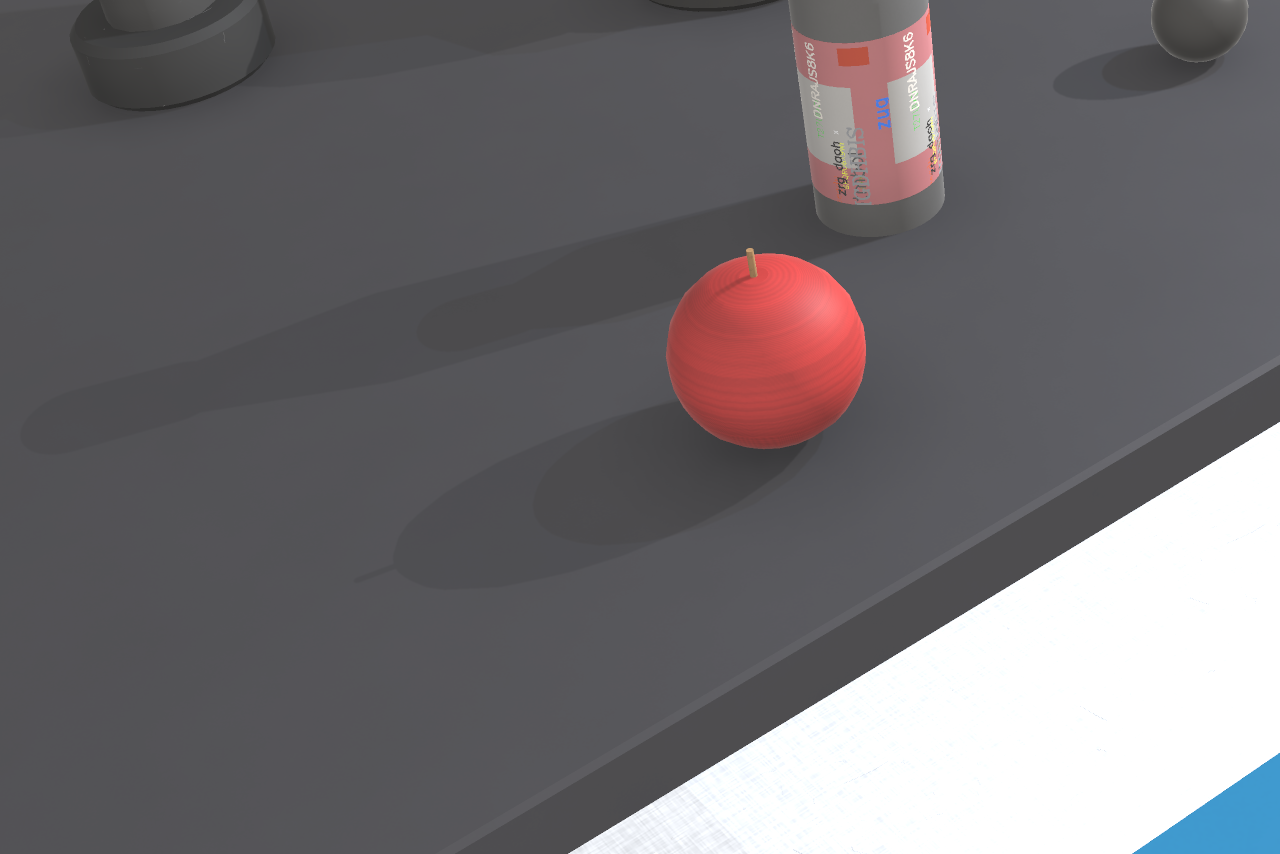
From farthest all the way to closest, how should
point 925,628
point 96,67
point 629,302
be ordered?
point 96,67 → point 629,302 → point 925,628

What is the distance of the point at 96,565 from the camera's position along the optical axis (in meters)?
0.695

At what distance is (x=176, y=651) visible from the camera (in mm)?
651

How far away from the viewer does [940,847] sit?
1.378 m

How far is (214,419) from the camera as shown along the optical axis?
753mm

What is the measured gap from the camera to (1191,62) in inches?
33.07

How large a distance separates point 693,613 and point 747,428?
0.225 ft

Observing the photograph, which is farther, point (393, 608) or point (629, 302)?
point (629, 302)

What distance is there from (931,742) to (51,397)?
845 millimetres

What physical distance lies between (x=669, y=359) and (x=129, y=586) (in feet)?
0.668

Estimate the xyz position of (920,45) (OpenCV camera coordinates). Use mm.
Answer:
(105, -143, 735)

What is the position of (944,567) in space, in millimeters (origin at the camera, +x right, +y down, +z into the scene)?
(97, 45, 627)

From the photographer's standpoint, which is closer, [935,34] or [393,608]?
[393,608]

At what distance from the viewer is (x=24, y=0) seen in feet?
3.638

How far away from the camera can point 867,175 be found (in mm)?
758

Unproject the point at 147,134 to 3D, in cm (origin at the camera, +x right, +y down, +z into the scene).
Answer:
(-23.9, -14.2, 95.2)

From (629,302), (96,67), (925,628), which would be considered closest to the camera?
(925,628)

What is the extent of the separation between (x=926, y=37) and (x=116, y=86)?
0.429m

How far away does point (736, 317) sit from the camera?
645 millimetres

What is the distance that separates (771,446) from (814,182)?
6.22 inches

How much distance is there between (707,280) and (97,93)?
0.445m

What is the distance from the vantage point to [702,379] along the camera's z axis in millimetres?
651

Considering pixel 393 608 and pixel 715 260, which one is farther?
pixel 715 260
